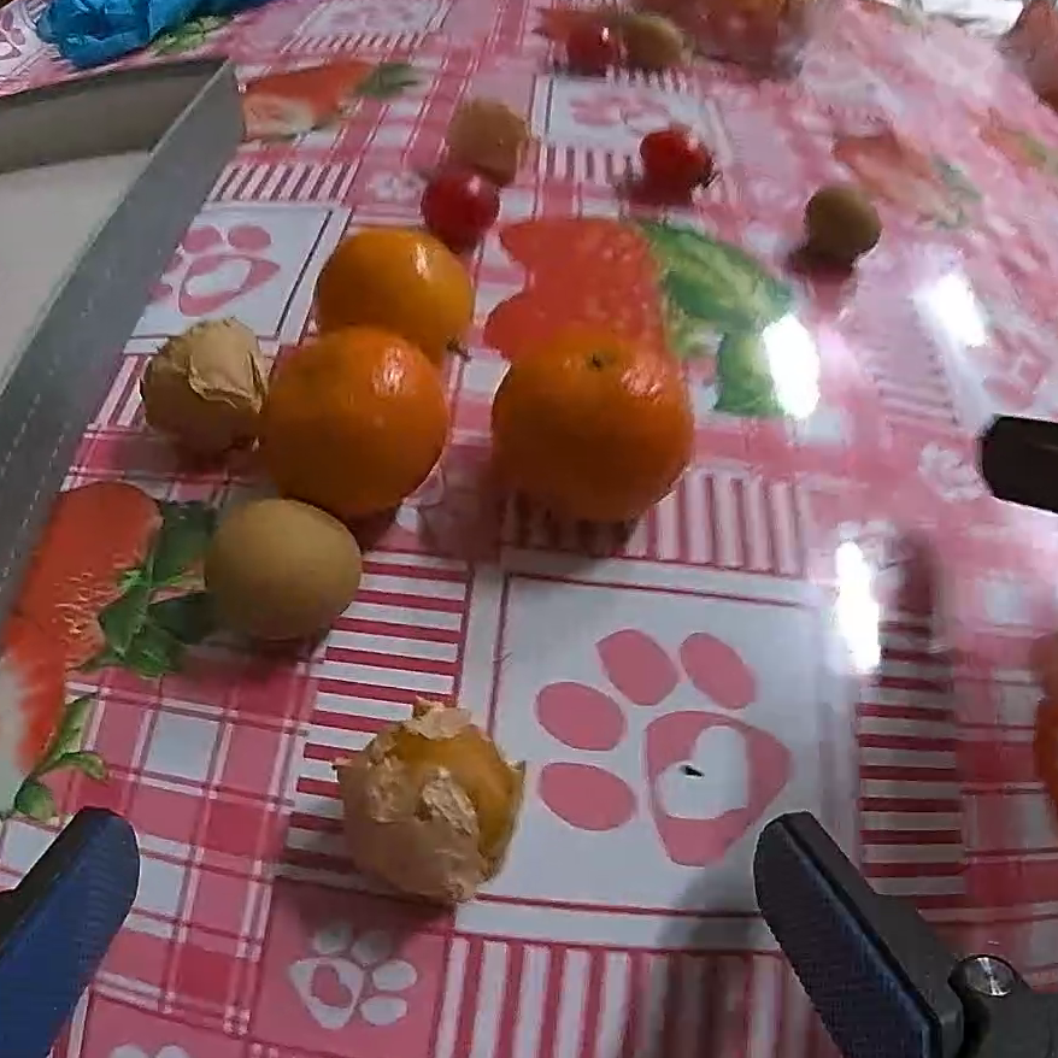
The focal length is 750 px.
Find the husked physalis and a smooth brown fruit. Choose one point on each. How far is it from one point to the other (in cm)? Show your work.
Husked physalis: pixel (433, 803), depth ≈ 9.7 cm
Smooth brown fruit: pixel (282, 568), depth ≈ 12.2 cm
Difference across the image ≈ 4.1 cm
Depth difference = 12.2 - 9.7 = 2.5 cm
Total distance = √(difference across the image² + depth difference²) = √(4.1² + 2.5²) = 4.8 cm
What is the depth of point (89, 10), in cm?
31.7
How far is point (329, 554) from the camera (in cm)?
12.6
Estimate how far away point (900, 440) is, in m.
0.160
